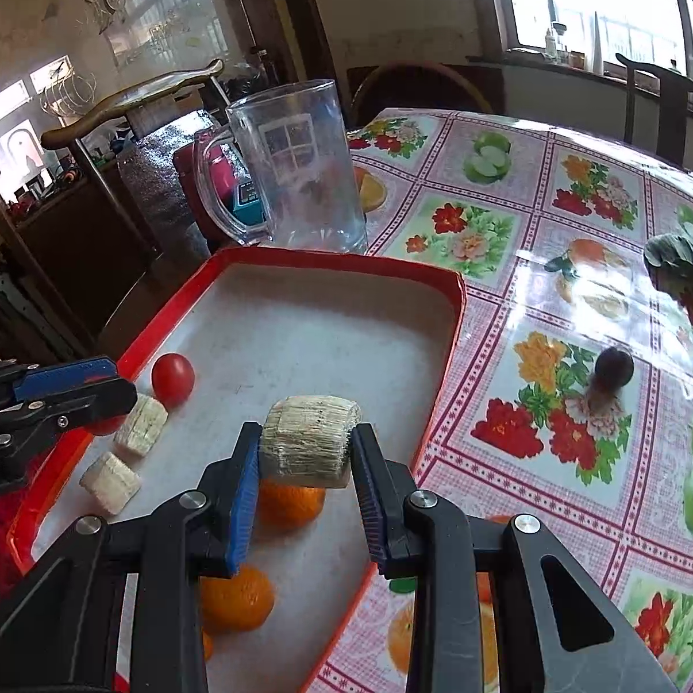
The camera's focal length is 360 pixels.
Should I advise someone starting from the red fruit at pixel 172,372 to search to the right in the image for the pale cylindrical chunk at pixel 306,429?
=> Yes
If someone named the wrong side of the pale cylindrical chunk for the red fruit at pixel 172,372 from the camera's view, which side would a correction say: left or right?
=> Left
